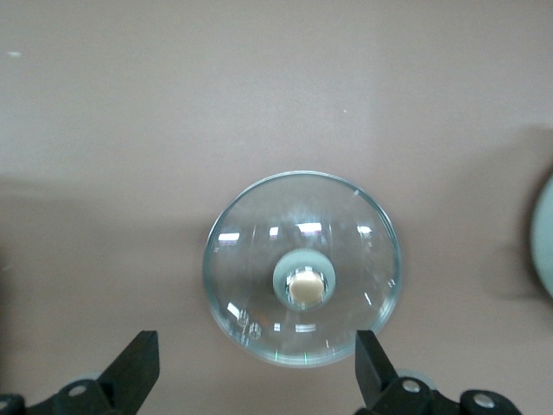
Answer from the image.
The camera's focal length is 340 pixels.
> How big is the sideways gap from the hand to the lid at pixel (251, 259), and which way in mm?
24mm left.
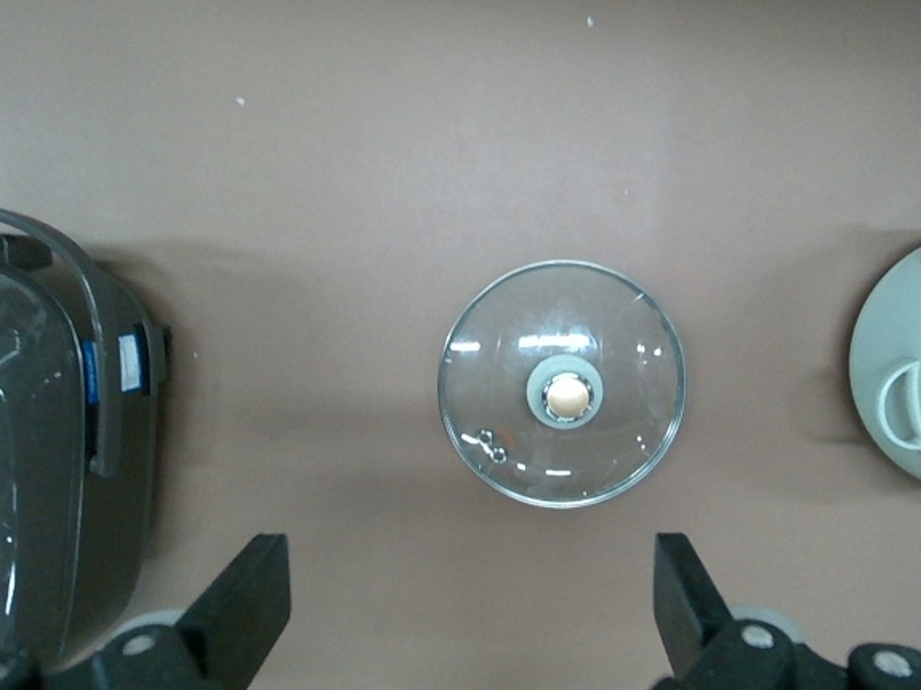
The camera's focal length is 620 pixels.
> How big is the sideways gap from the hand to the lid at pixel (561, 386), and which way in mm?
54mm right.
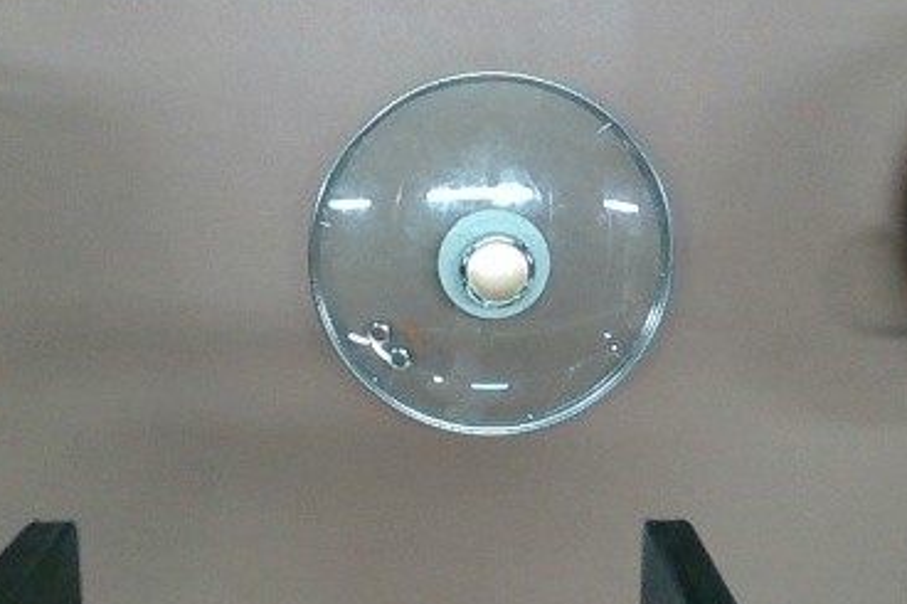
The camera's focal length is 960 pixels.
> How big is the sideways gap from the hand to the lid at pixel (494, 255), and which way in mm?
54mm right.
